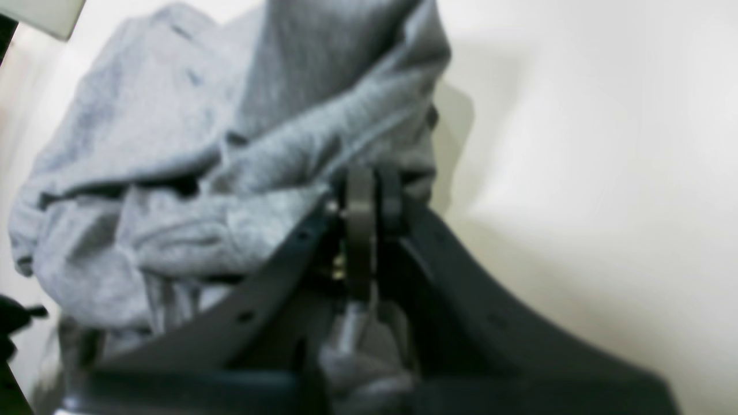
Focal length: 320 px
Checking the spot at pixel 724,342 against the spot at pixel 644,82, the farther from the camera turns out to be the spot at pixel 644,82.
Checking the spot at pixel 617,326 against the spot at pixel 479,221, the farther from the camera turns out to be the spot at pixel 479,221.
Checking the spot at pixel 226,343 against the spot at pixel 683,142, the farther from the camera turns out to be the spot at pixel 683,142.
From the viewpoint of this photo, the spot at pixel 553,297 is 11 centimetres away.
